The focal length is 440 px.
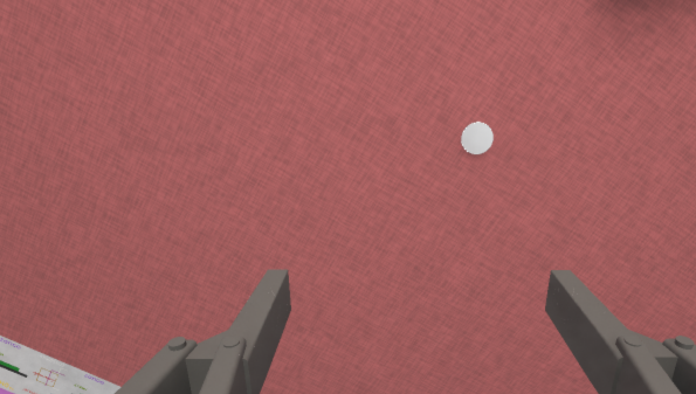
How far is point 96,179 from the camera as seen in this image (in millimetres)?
352

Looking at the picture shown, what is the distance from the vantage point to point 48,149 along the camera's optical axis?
348 mm

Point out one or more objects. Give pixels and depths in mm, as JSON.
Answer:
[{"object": "coin", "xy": [476, 138], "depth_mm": 312}]

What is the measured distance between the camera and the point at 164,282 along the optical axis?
0.373 m

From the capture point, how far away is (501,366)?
36.8 centimetres

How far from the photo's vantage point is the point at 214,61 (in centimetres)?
31.8

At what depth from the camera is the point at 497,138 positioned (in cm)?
31.2

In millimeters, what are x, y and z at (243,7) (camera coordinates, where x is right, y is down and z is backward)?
(-66, -124, -306)

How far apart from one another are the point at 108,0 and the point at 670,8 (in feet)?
1.215

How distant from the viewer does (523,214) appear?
1.071 ft

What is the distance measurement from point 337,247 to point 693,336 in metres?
0.314

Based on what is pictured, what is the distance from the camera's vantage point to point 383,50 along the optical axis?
0.997ft

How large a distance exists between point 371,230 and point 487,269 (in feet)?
0.324

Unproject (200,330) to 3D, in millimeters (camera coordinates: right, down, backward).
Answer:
(-122, 114, -384)
